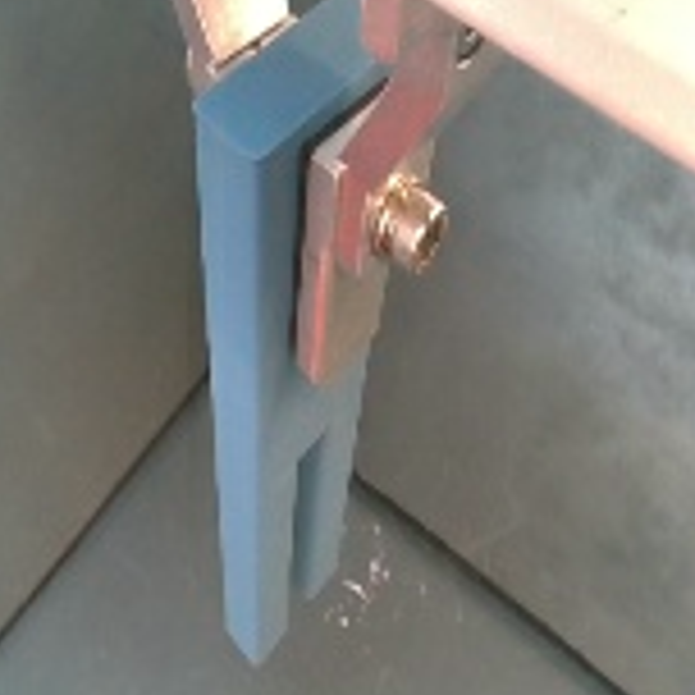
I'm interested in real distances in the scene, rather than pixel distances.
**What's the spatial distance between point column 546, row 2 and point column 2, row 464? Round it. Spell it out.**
Thirty-three centimetres.

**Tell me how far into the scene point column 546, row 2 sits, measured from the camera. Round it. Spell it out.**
Eight centimetres.

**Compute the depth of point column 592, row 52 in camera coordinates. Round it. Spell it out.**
Eight centimetres.

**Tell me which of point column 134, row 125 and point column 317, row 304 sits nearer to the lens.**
Point column 317, row 304.

